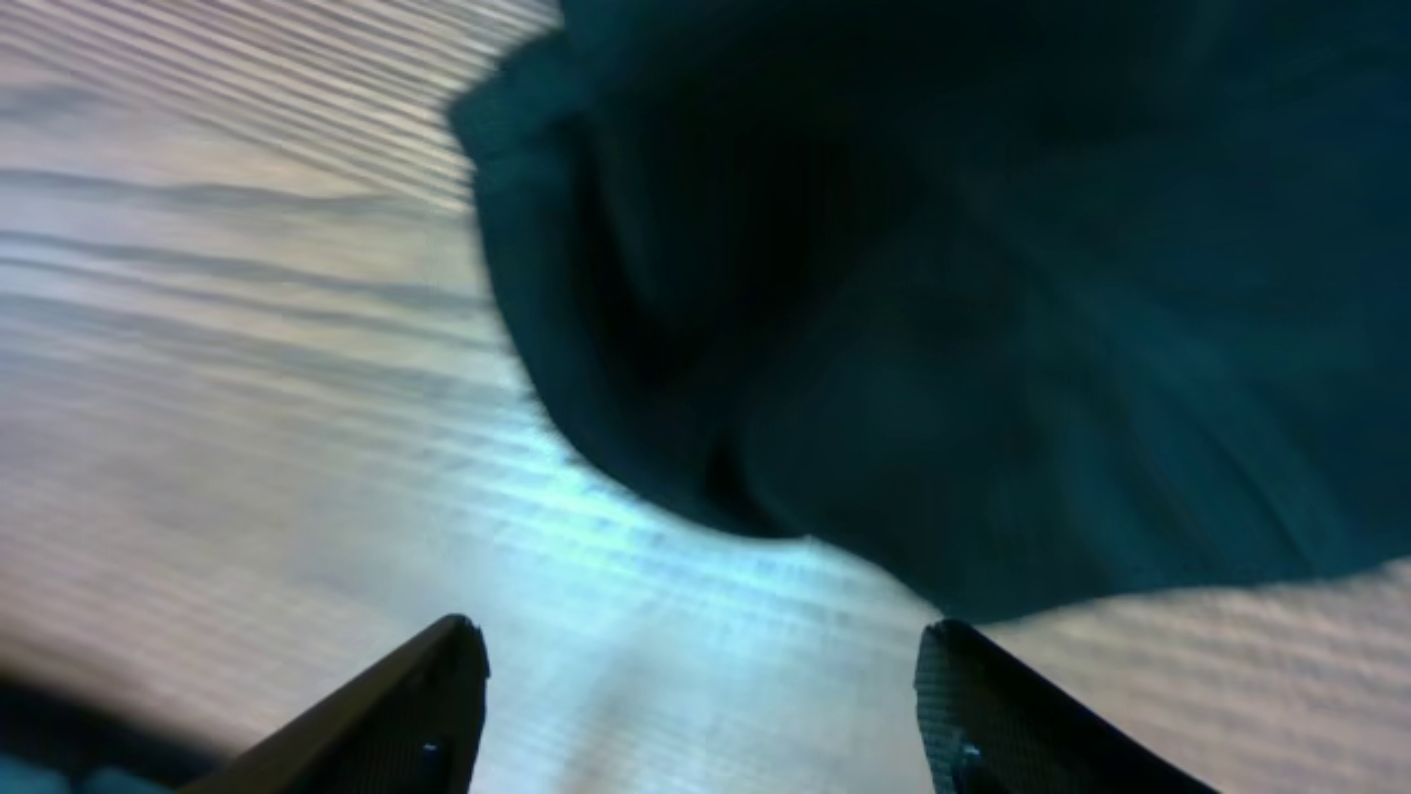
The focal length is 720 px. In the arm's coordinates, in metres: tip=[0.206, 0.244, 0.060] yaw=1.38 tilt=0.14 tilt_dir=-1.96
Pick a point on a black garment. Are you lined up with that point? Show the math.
Black garment: pixel (949, 256)
Where the gripper would land: (737, 458)
Error right in the picture: about 0.038 m
Error up in the picture: about 0.040 m
Picture right, in the arm's axes = (cos(yaw), sin(yaw)) = (cos(1.38), sin(1.38)) = (0.190, 0.982)
Picture up, in the arm's axes = (-sin(yaw), cos(yaw)) = (-0.982, 0.190)
Move = error right * picture right + error up * picture up = 0.038 * (0.190, 0.982) + 0.040 * (-0.982, 0.190) = (-0.032, 0.045) m
Goal = tip + move = (0.206, 0.244) + (-0.032, 0.045) = (0.174, 0.289) m
Length of the move = sqrt((-0.032)^2 + 0.045^2) = 0.055 m
Lined up (within 0.02 m)? 0.055 >= 0.02, so no
